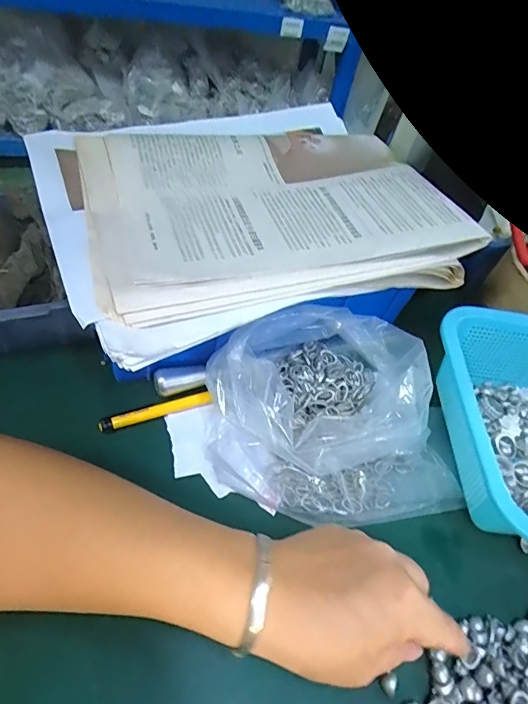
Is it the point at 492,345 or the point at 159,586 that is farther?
the point at 492,345

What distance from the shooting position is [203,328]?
265mm

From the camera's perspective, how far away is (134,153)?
0.34 metres

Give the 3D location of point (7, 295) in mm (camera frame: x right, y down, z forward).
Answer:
(-192, -42, 325)

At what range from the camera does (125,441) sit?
319 millimetres

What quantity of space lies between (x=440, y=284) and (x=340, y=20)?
1.45 m

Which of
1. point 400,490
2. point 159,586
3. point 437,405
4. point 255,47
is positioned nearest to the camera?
point 159,586

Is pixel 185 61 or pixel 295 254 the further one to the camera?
pixel 185 61

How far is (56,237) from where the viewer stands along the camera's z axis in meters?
0.30

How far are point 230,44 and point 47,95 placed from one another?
2.060 ft

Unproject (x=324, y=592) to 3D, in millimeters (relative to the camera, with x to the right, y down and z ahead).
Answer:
(29, 117, 212)

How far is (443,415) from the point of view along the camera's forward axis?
0.38 meters

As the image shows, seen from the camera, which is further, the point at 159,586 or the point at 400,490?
the point at 400,490

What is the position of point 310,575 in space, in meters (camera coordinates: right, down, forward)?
(0.023, 0.112, 0.218)

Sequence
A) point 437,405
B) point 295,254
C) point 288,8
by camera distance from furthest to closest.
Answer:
point 288,8, point 437,405, point 295,254

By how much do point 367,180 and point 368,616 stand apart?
0.32 metres

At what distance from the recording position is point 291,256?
29.9 cm

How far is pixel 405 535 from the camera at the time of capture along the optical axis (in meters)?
0.31

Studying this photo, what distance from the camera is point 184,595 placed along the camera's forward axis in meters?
0.20

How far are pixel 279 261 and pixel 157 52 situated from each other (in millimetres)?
1418

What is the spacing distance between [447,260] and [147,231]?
221 millimetres

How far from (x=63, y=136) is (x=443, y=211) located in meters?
0.33

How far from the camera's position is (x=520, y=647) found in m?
0.28
